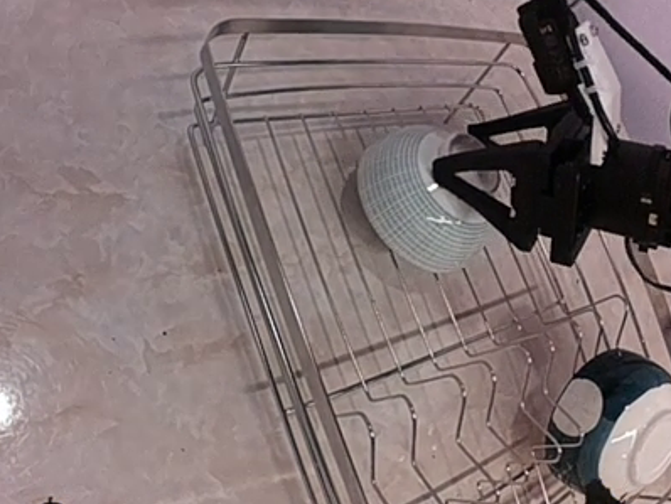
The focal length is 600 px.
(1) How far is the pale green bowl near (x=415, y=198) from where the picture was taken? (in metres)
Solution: 0.379 m
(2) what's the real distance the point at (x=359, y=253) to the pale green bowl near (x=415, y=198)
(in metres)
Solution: 0.075 m
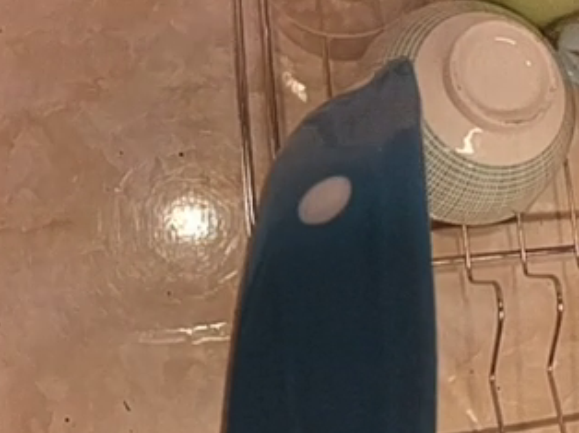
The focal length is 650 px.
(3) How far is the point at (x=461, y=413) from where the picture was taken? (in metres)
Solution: 0.322 m
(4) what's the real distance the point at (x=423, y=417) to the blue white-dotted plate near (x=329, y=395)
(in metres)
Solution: 0.011 m
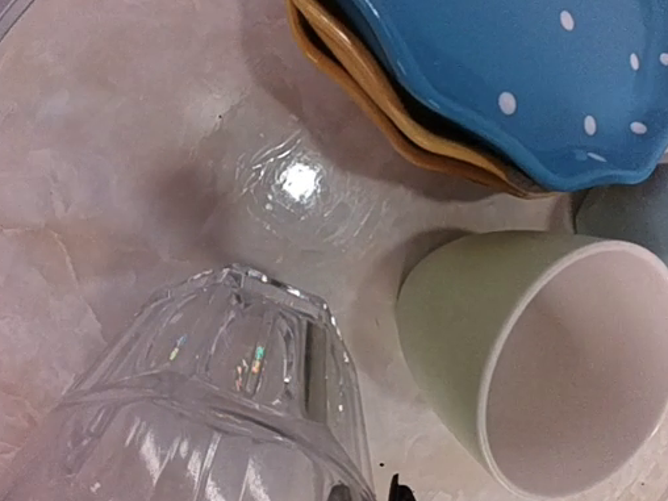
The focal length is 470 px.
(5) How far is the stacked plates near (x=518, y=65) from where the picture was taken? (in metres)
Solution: 0.133 m
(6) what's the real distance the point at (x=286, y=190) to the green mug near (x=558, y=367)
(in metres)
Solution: 0.136 m
